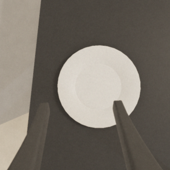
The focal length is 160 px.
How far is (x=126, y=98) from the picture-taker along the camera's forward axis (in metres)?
0.412

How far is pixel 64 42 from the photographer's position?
43.6 centimetres

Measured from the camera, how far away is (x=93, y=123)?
1.380 feet

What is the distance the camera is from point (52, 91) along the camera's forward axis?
0.444 meters

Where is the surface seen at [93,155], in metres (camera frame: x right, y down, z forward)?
(0.024, 0.192, 0.436)

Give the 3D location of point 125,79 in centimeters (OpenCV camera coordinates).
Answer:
(10.4, -1.5, 41.2)

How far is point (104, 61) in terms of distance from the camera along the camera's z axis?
16.50 inches

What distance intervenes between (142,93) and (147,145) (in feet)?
0.441

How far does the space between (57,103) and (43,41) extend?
177 millimetres

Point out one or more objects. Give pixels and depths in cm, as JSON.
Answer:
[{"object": "plate", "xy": [98, 85], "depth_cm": 42.5}]

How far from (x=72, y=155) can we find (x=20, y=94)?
2.389 ft

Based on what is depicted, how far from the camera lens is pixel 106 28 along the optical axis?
0.423 m

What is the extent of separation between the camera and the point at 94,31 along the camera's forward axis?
42.6 cm

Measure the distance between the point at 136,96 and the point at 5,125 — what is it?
116.9 centimetres

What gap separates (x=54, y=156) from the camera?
448mm
